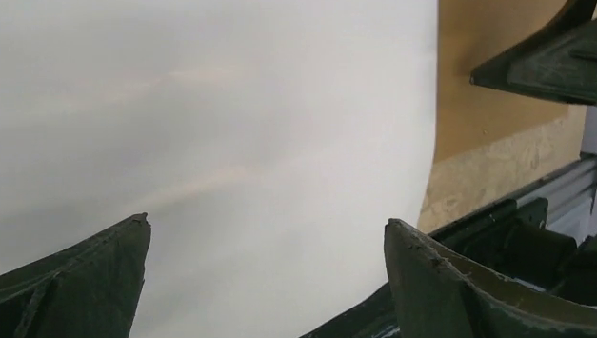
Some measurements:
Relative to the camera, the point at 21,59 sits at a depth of 158 millimeters.
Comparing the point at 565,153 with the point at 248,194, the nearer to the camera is the point at 248,194.
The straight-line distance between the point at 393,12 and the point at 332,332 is 243 millimeters.
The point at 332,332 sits 321 millimeters from the camera.
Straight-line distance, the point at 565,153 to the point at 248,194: 501 millimeters.
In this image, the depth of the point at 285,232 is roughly 266 millimeters.
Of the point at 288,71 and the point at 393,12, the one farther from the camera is the point at 393,12.
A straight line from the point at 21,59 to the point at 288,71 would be 134 millimeters long.
